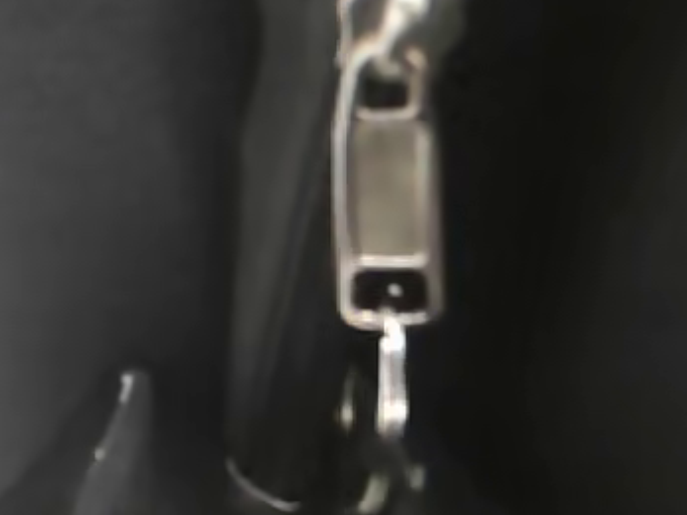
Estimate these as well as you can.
**Before grasping, in my camera's picture, do I need to go up or down to point straight at the zipper at pixel (389,205)? Tell me briefly.**
Direction: up.

**Side offset from my fingertips to the zipper at pixel (389,205)? Give it in cm. Tell me briefly.**
Approximately 1.3cm right.

